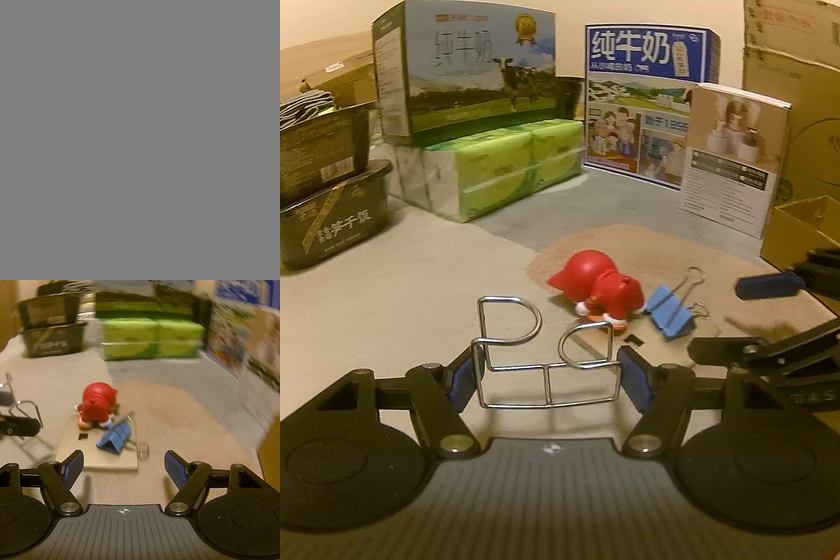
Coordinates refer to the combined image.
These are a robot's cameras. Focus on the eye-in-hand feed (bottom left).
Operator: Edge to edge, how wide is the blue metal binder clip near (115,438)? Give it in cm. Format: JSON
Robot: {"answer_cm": 2.6}
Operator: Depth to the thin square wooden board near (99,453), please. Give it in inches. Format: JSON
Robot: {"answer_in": 7.6}
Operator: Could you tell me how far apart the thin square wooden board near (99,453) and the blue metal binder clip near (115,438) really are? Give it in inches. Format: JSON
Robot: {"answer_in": 0.9}
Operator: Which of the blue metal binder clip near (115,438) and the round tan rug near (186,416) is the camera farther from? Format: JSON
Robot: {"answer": "round tan rug"}
